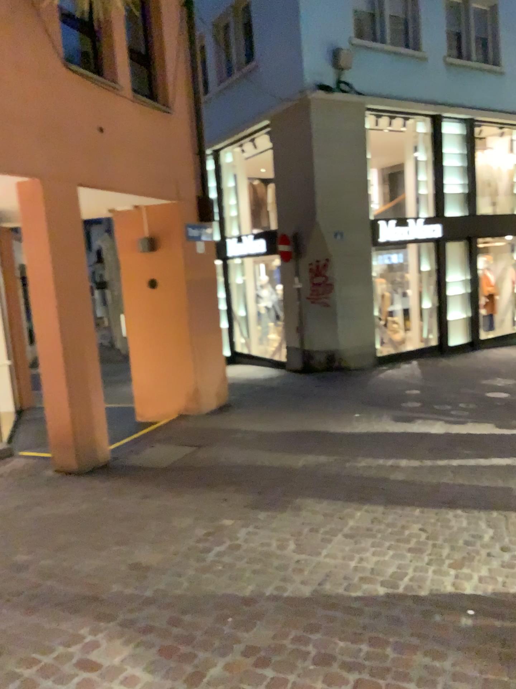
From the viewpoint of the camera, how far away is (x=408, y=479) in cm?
456

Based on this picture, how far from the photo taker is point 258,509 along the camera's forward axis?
13.4 ft

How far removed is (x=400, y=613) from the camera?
105 inches

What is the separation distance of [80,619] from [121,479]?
216 centimetres

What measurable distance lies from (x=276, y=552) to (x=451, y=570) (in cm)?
97

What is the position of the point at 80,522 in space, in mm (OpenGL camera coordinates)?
(-1204, -1263, -3922)

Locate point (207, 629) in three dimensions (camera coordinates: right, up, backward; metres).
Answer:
(-0.23, -1.33, -2.61)

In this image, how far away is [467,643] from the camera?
243 cm

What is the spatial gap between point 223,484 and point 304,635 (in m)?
2.17

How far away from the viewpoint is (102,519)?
156 inches

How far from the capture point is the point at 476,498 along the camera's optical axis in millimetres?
4082

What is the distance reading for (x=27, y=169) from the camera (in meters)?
4.66

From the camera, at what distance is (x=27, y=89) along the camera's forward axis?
4676 mm

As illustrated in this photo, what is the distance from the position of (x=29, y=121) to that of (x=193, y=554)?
3.62m

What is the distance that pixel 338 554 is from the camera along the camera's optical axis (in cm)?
332

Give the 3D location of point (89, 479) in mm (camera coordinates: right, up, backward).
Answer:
(-1423, -1201, -4859)
